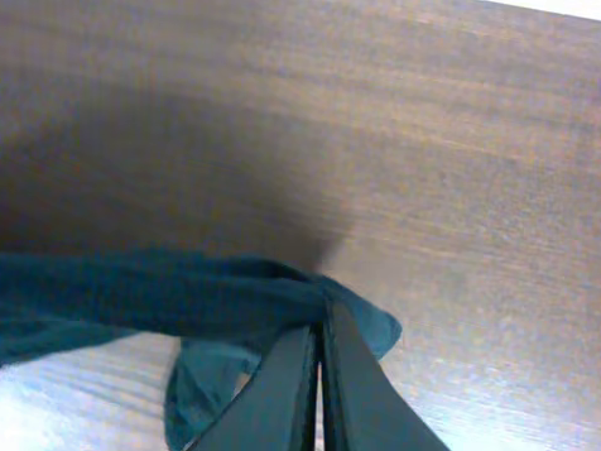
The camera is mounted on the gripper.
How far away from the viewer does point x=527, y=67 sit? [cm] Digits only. 35.9
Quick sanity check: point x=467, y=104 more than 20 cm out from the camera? yep
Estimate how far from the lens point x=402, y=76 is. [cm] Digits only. 36.6
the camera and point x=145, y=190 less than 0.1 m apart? nope
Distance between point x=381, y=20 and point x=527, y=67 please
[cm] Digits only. 13.9
